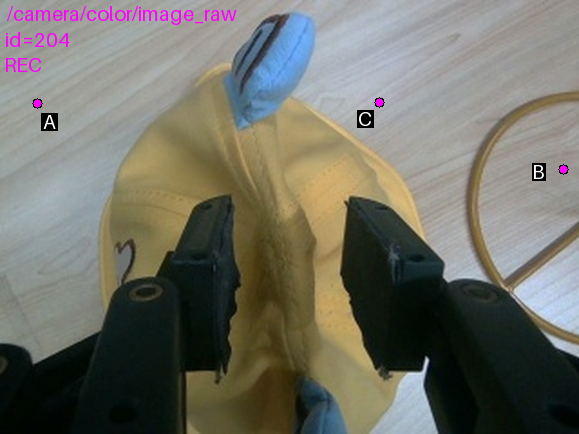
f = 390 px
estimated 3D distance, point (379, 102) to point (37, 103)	22.3 centimetres.
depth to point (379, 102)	26.3 centimetres.
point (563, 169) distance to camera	26.8 centimetres.
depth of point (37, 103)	23.9 centimetres.
